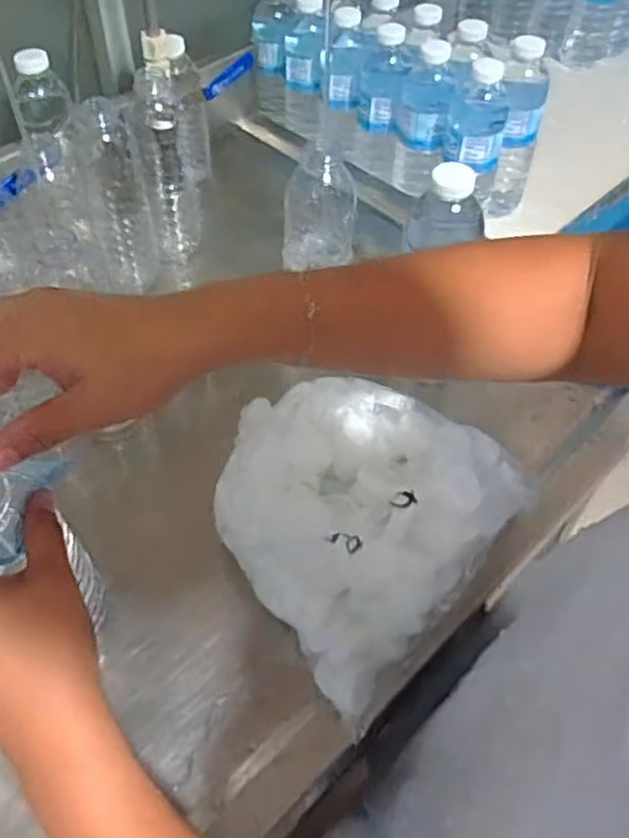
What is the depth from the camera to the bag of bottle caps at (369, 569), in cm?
50.8
